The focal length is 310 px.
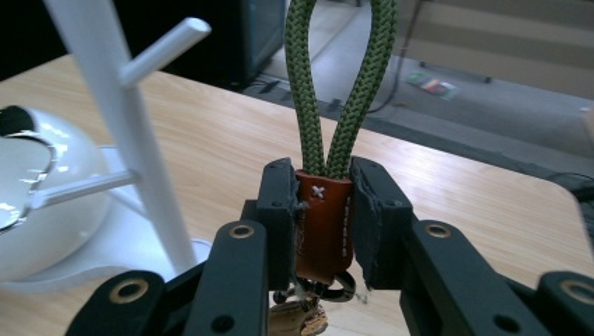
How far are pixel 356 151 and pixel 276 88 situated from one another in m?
1.389

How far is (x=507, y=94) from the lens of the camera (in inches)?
72.61

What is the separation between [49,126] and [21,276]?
109 millimetres

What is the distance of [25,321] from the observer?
0.234 meters

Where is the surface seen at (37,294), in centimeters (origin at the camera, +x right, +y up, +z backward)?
(-21.2, -10.4, -24.8)

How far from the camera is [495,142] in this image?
1.506 m

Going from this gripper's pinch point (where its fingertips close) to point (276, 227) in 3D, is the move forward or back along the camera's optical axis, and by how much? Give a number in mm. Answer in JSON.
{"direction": "back", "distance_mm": 37}

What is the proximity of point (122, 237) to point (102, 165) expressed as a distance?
6.8 cm

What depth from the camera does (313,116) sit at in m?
0.093

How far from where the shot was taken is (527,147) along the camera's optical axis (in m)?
1.481

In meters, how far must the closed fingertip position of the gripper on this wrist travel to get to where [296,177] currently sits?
0.019

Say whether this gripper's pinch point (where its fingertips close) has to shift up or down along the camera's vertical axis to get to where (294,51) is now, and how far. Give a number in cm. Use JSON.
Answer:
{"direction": "up", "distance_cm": 4.0}

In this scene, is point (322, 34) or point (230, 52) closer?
point (230, 52)

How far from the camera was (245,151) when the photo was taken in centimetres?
38.4

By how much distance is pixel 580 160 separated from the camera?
56.37 inches

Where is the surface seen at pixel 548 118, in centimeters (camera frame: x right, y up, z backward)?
(139.9, 27.4, -167.6)

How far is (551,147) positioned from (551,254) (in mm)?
1571

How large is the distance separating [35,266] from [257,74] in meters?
1.653

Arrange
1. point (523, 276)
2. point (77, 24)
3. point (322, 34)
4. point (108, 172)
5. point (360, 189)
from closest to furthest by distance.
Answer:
point (360, 189), point (77, 24), point (108, 172), point (523, 276), point (322, 34)

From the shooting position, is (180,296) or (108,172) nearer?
(180,296)

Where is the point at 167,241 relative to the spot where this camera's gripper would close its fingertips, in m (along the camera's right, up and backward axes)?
(-0.098, -0.045, -0.098)

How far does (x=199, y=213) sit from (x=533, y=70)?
1446 mm

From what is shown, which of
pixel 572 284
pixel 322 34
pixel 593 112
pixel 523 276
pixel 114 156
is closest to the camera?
pixel 572 284

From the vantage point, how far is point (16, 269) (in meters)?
0.207

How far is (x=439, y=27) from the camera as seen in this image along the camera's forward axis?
4.033 feet

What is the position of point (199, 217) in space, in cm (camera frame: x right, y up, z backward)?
(-9.8, -5.1, -30.9)
